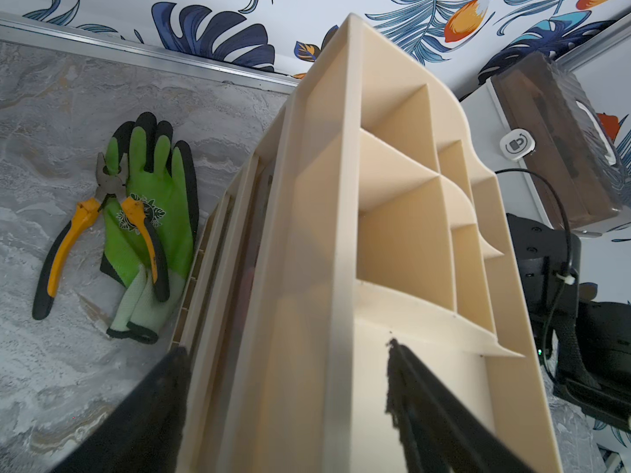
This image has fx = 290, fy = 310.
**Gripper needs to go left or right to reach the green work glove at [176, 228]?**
left

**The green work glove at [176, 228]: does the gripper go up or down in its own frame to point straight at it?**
down

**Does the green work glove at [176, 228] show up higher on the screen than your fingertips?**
yes

